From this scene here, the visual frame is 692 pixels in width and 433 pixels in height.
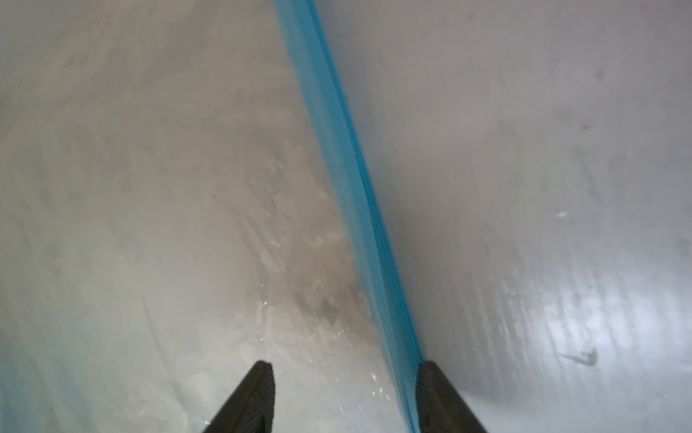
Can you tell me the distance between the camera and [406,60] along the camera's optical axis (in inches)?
3.15

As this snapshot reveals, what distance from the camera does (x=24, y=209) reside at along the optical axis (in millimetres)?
173

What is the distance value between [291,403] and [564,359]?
4.24 inches

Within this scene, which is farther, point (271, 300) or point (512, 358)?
point (271, 300)

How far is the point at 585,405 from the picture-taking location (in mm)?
85

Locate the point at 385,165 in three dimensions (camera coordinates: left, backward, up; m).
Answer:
(-0.012, -0.089, 0.015)

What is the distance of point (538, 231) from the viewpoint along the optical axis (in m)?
0.08

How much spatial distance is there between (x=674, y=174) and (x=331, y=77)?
0.290ft

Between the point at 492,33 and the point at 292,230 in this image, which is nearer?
the point at 492,33

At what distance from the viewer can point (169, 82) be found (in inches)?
4.36

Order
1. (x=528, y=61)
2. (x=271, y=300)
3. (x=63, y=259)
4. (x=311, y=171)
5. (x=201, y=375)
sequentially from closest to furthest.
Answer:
(x=528, y=61) → (x=311, y=171) → (x=271, y=300) → (x=201, y=375) → (x=63, y=259)

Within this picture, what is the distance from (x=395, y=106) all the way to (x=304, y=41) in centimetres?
3.3

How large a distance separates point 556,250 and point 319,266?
7.4cm

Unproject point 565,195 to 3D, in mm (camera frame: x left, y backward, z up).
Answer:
(-57, -74, 5)

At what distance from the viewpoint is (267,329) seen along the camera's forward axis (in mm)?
124

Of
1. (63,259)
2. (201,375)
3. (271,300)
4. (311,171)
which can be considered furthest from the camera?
(63,259)

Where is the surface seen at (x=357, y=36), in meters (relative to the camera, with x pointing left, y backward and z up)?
(-0.003, -0.083, 0.049)

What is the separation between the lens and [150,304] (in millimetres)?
150

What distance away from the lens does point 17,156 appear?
0.530ft

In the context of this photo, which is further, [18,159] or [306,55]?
[18,159]

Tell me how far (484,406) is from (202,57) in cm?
15.1

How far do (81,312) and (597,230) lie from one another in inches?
10.14

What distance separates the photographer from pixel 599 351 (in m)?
0.08
